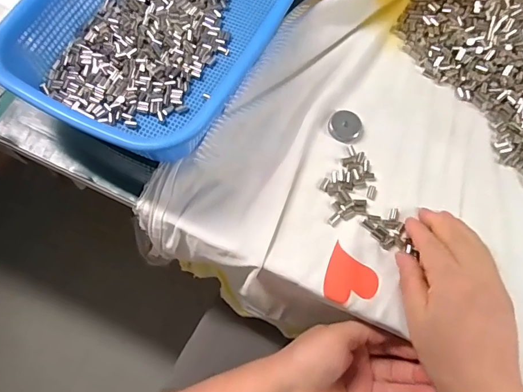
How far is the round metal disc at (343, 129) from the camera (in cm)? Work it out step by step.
Edge pixels: (327, 127), (363, 127)
Physical span ~ 3.3 cm
Span in the image = 363 - 327 = 36 px
Focal length ~ 430 px
Distance from the camera = focal length * physical span / span in the image = 430 * 3.3 / 36 = 39.4 cm
